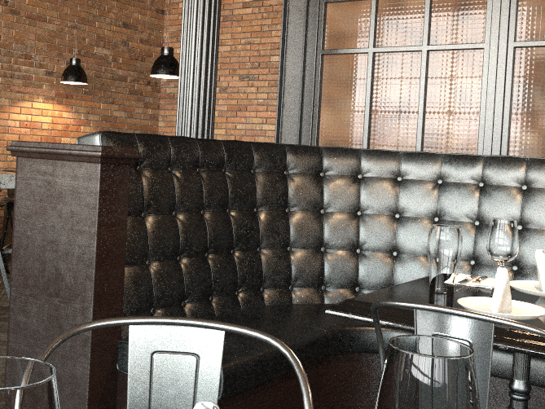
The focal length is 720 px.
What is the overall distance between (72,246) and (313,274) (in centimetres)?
126

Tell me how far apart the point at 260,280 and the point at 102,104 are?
19.0ft

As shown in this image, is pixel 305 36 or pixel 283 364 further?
pixel 305 36

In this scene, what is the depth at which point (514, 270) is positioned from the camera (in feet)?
10.3

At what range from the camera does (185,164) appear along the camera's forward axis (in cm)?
286

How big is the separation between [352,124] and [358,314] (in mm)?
2229

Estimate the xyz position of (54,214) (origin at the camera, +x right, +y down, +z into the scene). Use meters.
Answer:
(-0.75, 0.04, 2.43)

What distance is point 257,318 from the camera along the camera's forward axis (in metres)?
2.86

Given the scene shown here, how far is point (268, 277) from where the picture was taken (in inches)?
126

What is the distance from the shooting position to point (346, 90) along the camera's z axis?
413cm

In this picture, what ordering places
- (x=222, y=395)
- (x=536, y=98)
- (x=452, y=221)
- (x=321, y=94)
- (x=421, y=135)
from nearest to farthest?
(x=222, y=395) < (x=452, y=221) < (x=536, y=98) < (x=421, y=135) < (x=321, y=94)

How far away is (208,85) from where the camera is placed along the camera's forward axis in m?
3.64

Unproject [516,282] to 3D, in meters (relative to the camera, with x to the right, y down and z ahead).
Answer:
(0.82, 0.26, 2.51)

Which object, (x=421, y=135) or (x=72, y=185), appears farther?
(x=421, y=135)

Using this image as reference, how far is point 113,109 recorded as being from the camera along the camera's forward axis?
8559 millimetres

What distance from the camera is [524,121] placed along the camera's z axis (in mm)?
3616

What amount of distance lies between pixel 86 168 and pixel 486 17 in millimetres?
2306

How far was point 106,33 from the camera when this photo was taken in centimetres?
834

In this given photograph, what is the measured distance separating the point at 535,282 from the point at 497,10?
1667 mm

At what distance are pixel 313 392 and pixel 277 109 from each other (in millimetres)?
2008

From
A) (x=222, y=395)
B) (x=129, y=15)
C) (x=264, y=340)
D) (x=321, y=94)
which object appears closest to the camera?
(x=264, y=340)

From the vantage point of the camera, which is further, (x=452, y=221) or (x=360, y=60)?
(x=360, y=60)

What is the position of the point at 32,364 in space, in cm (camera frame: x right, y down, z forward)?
(-17, 12, 52)
